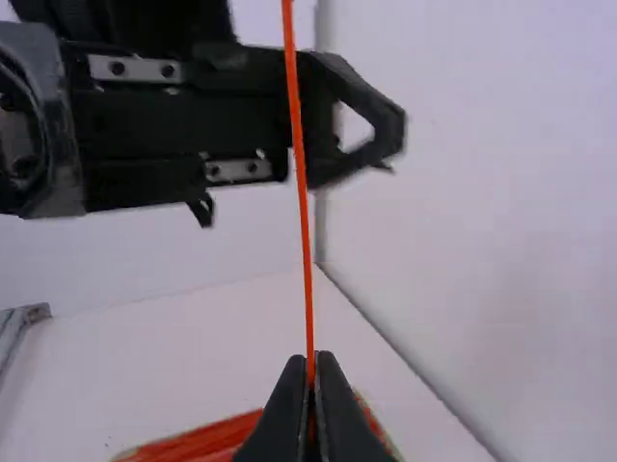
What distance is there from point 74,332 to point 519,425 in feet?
2.604

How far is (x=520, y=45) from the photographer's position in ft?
1.366

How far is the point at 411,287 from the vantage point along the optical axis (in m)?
0.675

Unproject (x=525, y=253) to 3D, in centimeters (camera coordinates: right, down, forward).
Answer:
(26.1, 2.2, 45.4)

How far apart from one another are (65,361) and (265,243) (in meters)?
0.468

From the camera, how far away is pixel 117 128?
151mm

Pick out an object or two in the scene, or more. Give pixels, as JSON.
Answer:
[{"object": "cable tie", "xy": [300, 192]}]

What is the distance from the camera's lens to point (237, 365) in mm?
672

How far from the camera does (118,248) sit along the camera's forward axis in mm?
794

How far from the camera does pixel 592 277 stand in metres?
0.388

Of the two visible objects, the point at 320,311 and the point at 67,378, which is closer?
the point at 67,378

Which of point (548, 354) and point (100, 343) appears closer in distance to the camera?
point (548, 354)

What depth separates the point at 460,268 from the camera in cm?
55.7

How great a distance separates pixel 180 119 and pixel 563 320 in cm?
45.4

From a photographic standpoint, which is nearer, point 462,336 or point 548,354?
point 548,354

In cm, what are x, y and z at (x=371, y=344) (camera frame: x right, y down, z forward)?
(11.9, 21.0, 72.9)

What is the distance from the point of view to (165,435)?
0.540 m

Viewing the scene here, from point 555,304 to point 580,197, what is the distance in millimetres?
126
